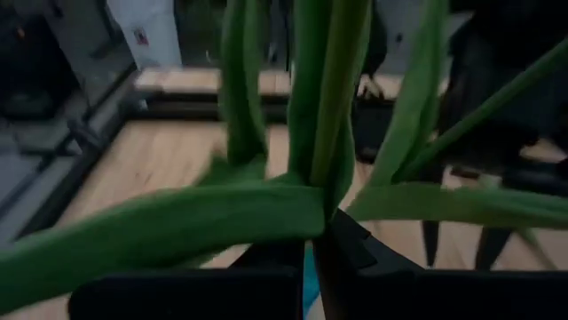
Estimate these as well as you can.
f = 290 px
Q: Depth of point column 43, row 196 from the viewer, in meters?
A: About 0.354 m from the camera.
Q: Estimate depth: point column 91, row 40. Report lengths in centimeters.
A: 271.0 cm, roughly.
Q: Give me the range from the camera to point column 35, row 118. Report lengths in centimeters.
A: Approximately 181.0 cm.
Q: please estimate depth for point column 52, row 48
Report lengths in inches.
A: Around 72.3 in.
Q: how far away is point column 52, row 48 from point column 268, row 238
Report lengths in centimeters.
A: Close to 243.4 cm.
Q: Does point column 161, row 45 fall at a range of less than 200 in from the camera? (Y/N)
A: Y.
